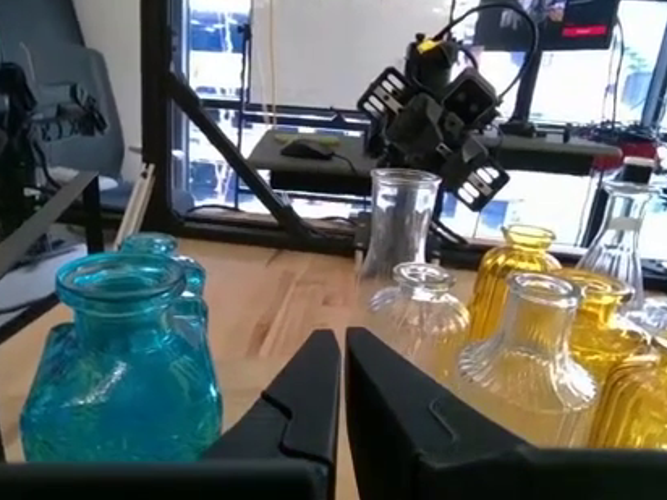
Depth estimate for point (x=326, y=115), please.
326.3 centimetres

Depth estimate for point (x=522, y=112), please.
160.7 centimetres

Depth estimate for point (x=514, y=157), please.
116.9 centimetres

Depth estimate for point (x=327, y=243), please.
78.0 centimetres

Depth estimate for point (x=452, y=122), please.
57.8 centimetres

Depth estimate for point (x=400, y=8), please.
303.9 centimetres

